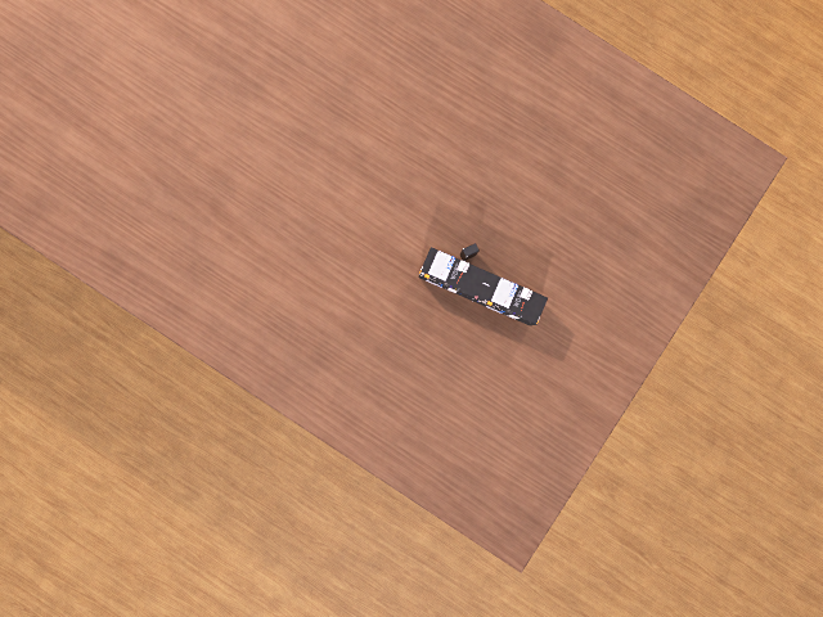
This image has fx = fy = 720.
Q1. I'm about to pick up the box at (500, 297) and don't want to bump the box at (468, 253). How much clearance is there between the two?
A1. Around 0.005 m

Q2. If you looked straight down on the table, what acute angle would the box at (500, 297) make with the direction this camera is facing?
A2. Around 66 degrees

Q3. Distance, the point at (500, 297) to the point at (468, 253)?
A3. Around 0.059 m

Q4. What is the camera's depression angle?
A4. Around 87 degrees

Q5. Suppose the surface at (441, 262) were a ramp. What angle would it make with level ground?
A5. Around 0 degrees

